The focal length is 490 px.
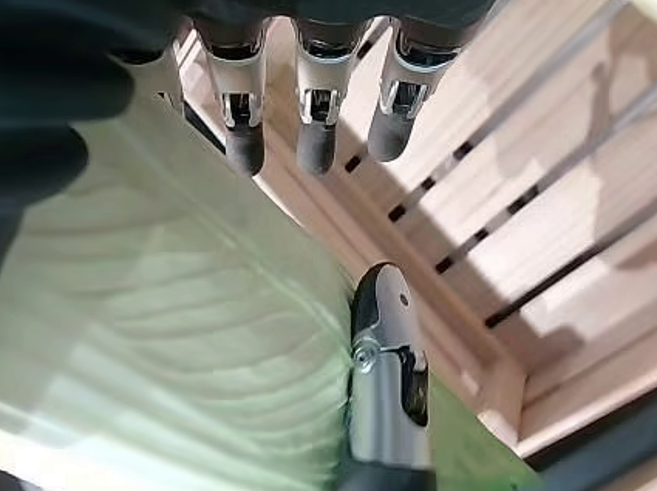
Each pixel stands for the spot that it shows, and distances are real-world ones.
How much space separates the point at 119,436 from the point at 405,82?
0.374 ft

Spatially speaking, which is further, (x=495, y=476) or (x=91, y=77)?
(x=495, y=476)

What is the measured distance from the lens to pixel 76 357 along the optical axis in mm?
78

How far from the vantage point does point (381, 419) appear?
125mm

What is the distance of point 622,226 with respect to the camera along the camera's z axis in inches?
19.37

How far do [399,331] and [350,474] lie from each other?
1.59 inches

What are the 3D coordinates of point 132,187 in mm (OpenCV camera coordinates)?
(-39, -12, 97)

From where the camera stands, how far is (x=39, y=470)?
83 millimetres

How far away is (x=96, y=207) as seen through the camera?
9.2 centimetres

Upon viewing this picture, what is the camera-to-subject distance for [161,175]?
10.3cm

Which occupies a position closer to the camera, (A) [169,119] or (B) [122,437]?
(B) [122,437]

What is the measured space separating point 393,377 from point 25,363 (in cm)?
8.7

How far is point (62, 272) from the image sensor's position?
0.08m

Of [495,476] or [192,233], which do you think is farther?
[495,476]

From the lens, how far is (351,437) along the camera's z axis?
0.13 meters

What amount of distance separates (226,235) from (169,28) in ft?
0.18

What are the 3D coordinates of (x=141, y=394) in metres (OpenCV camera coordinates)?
(-0.034, 0.027, 0.085)

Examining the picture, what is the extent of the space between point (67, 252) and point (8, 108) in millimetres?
40

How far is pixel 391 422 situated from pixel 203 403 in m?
0.06

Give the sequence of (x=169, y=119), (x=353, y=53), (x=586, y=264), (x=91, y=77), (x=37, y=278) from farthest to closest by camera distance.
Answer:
1. (x=586, y=264)
2. (x=353, y=53)
3. (x=169, y=119)
4. (x=37, y=278)
5. (x=91, y=77)

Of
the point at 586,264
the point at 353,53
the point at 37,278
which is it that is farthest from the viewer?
the point at 586,264

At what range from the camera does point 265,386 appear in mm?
105

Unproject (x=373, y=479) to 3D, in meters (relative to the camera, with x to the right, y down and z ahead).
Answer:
(0.011, 0.059, 0.119)
